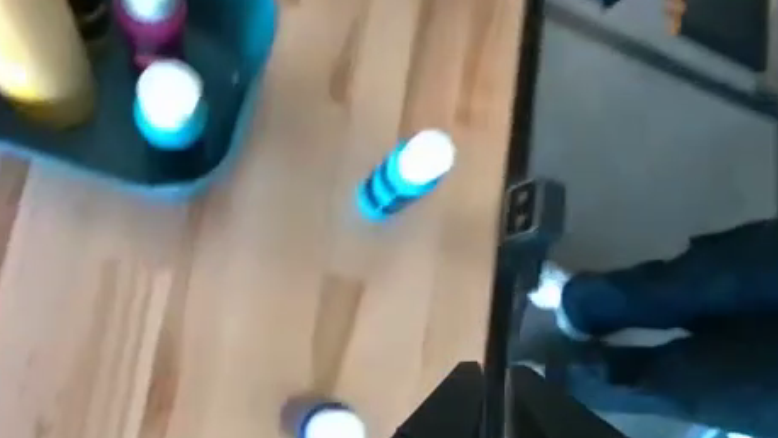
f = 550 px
Operator: The small blue bottle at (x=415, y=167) is the destination. Which way should the white cap at (x=170, y=82) be pushed: left or right?
Robot: right
Operator: Starting at the white cap at (x=170, y=82) in the picture, would you move down or up to reach the small blue bottle?
Robot: down
Operator: Is the small blue bottle less wide than 0.014 m? True or false?
Robot: false
Operator: Is the white cap at (x=170, y=82) wider than a width of 0.01 m? True or false?
Robot: true
